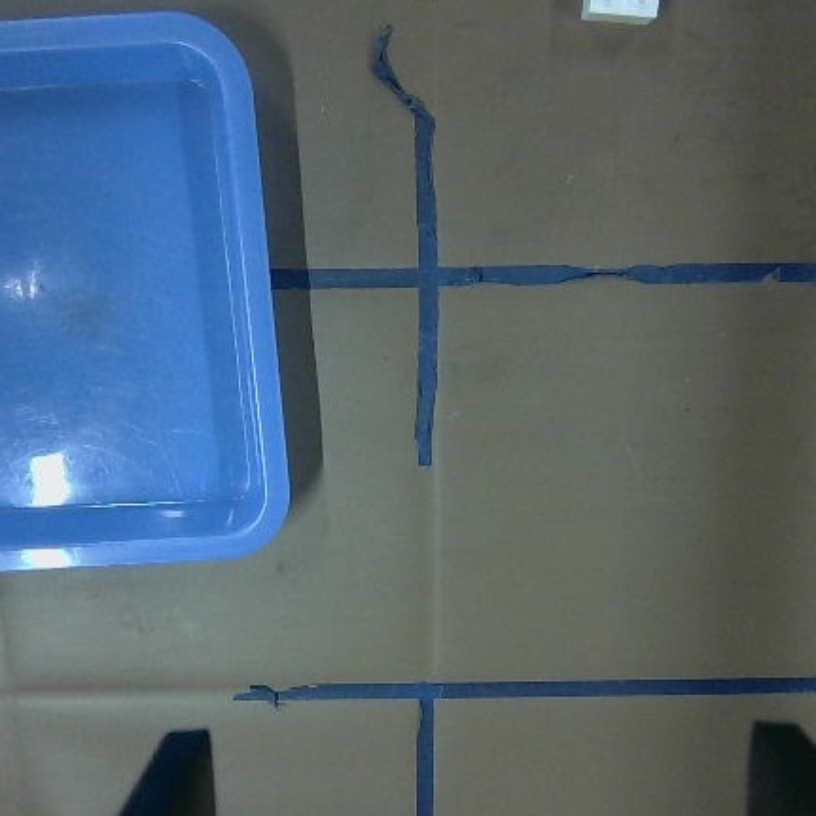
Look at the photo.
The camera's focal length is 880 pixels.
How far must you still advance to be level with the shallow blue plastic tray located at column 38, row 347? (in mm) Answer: 309 millimeters.
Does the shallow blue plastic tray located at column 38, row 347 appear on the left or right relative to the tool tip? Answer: Left.
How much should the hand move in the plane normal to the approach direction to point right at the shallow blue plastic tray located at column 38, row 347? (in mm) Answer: 208 millimeters to the left, then 66 millimeters up.
